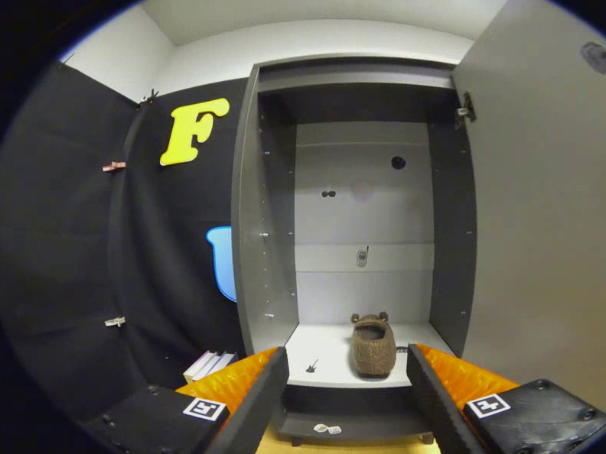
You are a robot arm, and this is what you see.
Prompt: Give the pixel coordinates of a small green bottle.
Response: not visible

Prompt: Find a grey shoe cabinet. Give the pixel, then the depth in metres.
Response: 267,211, 0.45 m

